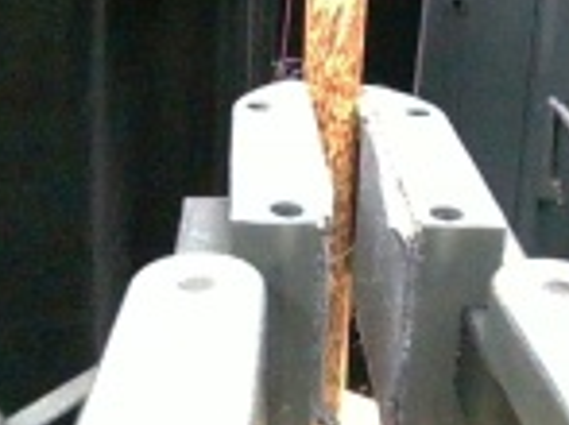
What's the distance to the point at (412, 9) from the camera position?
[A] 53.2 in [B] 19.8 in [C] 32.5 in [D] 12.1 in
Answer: A
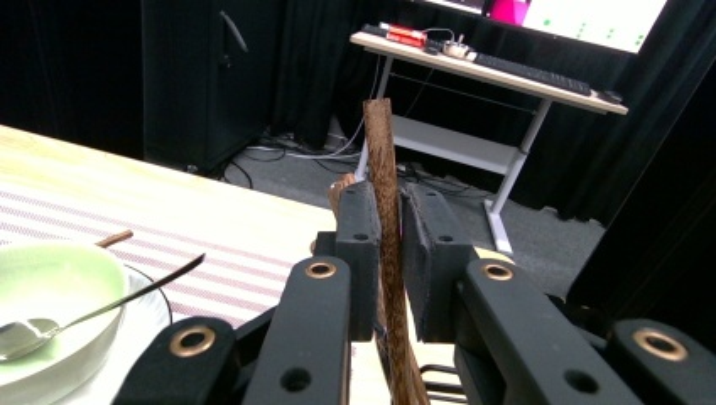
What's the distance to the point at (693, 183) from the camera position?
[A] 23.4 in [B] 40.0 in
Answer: B
